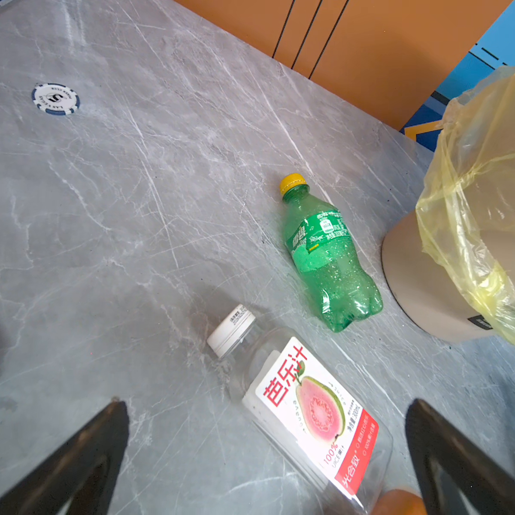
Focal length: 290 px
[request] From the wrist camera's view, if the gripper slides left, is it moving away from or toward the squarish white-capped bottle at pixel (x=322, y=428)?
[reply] away from
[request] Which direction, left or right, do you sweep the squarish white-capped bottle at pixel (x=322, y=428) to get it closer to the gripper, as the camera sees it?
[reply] left
